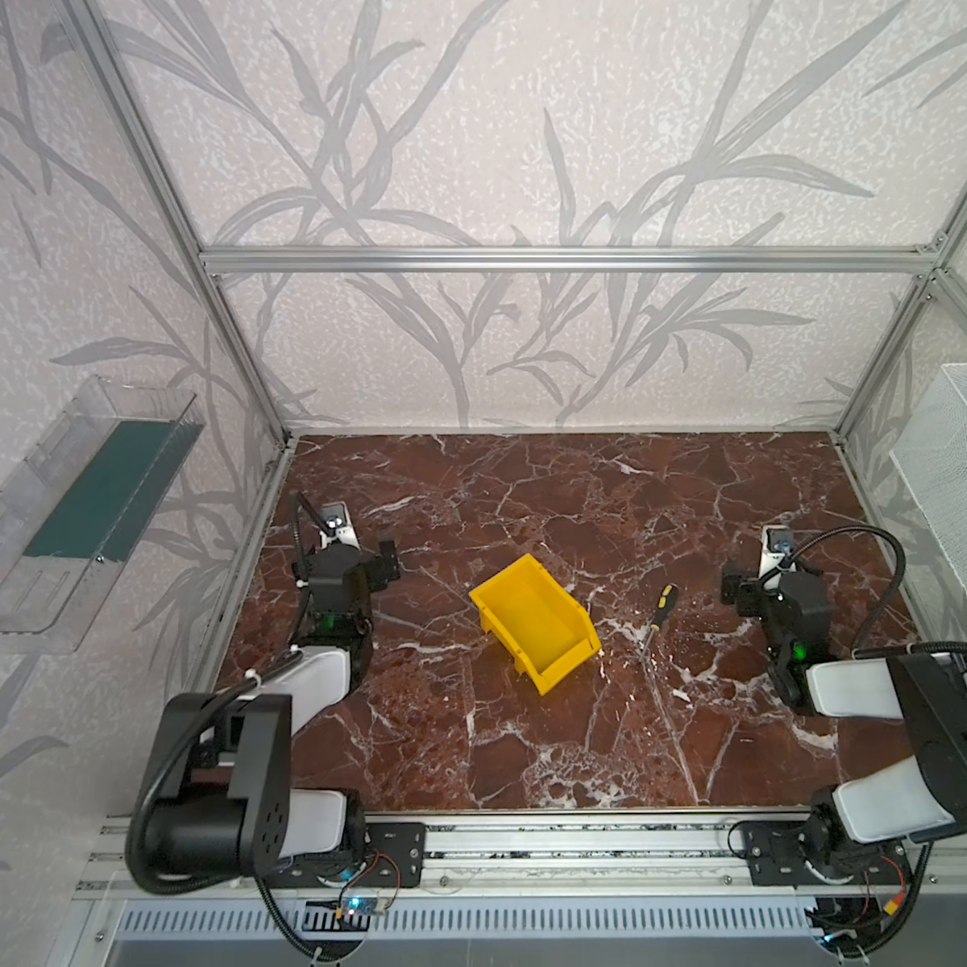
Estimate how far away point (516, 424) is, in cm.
127.0
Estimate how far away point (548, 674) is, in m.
0.872
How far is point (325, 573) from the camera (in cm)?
68.8
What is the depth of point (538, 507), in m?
1.116
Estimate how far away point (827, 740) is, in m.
0.849
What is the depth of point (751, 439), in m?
1.235
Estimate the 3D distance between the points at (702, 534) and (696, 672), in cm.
26.5
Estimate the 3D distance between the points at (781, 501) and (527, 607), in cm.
53.6
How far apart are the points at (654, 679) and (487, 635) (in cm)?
26.9
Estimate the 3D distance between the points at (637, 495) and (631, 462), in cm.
8.1
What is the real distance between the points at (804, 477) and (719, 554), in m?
0.269
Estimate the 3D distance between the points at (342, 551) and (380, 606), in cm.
28.9
